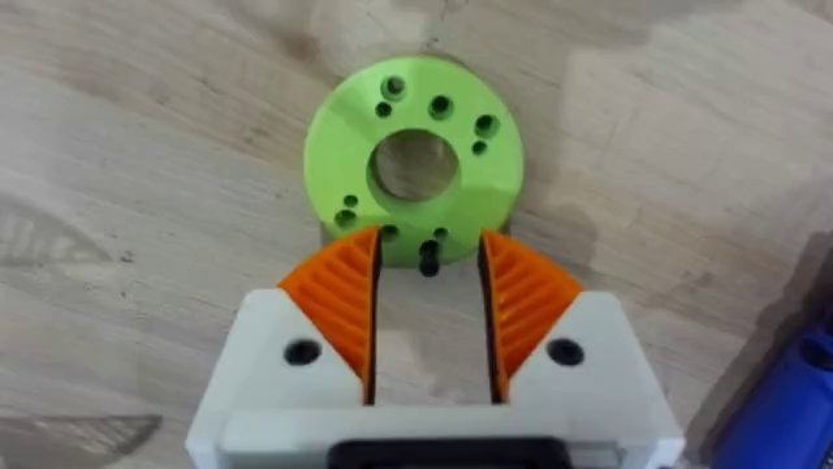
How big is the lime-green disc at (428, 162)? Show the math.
Real size ≈ 8.5 cm
Edge pixels: (305, 162), (522, 162)
Size in pixels = 522 − 305 = 217 px
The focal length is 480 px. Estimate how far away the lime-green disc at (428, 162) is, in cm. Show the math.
Distance = focal length × real size ÷ size in pixels = 480 × 8.5 ÷ 217 = 18.8 cm
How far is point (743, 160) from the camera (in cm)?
20.8
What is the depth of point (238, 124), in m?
0.20
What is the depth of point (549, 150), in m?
0.20
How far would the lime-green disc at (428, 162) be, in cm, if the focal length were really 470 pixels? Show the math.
Distance = focal length × real size ÷ size in pixels = 470 × 8.5 ÷ 217 = 18.4 cm
